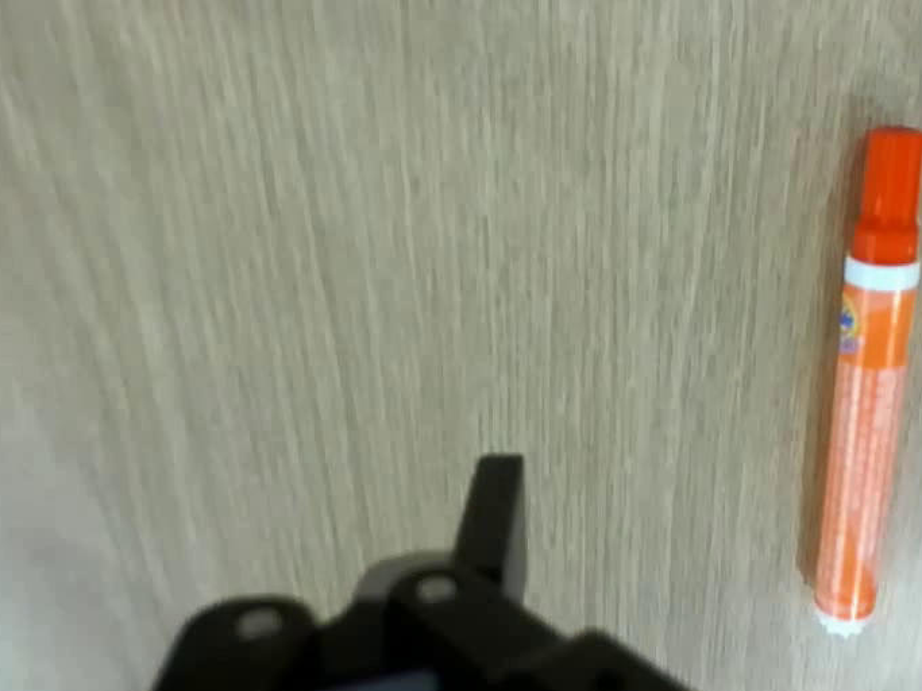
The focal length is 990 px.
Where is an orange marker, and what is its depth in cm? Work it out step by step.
Position in the image: (880, 277)
Edge pixels: (836, 376), (903, 385)
Size in the image = √((903 − 836)² + (385 − 376)²) = 68 px
Actual size ≈ 1.5 cm
Distance from the camera = focal length × actual size / size in the image = 990 × 1.5 / 68 = 21.8 cm
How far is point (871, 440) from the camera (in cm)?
22.8
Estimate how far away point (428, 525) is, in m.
0.257
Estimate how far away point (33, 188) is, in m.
0.217
